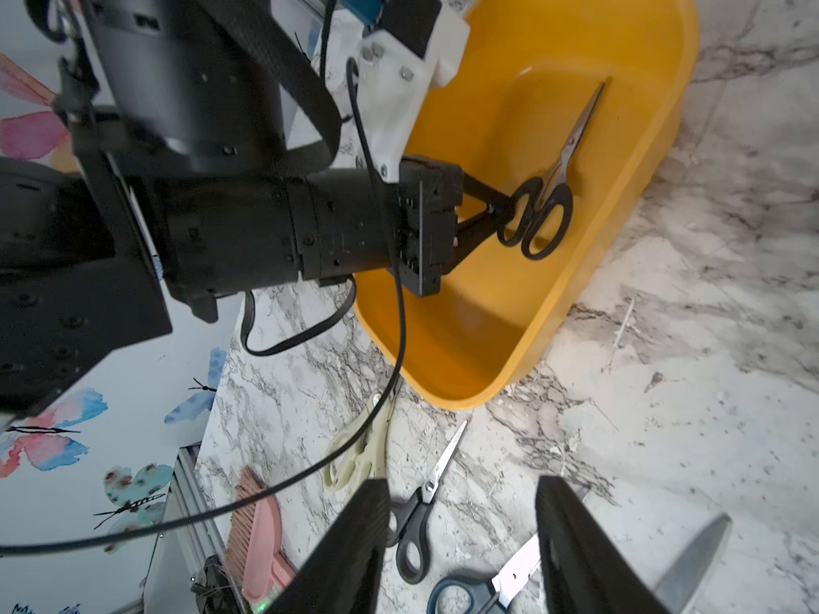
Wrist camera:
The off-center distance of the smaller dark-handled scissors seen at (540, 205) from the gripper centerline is 61 millimetres right.
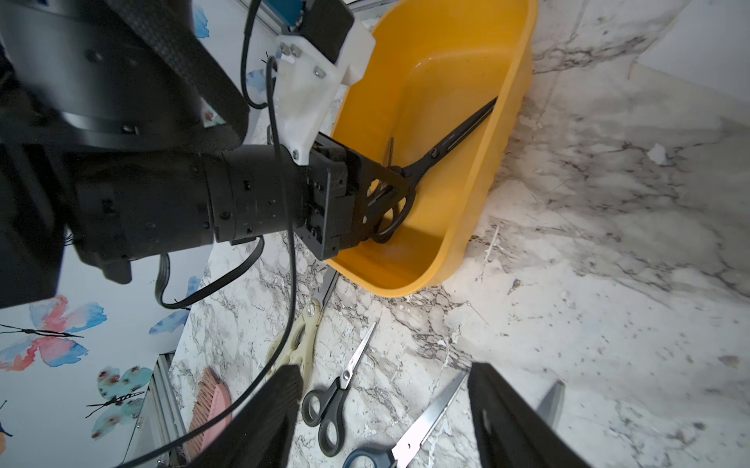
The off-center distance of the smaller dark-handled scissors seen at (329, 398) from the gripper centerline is 51 millimetres left.
